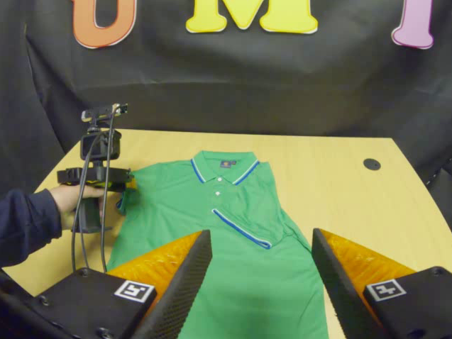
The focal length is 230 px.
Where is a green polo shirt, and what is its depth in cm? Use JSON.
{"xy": [256, 233], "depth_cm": 41.0}
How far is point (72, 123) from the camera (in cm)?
68.1
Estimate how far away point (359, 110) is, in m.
0.675
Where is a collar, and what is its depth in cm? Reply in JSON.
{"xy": [209, 171], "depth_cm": 57.6}
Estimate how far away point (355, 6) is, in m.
0.477
